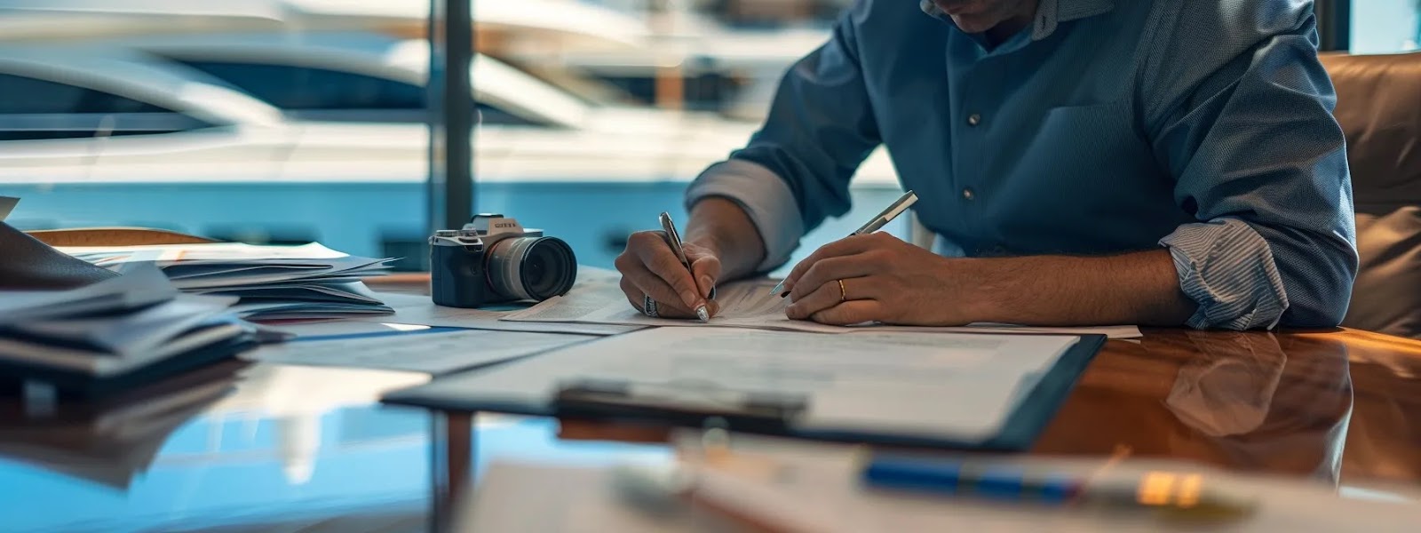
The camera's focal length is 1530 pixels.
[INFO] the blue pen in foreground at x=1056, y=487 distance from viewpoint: 0.56 metres
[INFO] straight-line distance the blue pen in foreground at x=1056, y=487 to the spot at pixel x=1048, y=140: 0.88 metres
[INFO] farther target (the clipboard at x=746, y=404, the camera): The camera
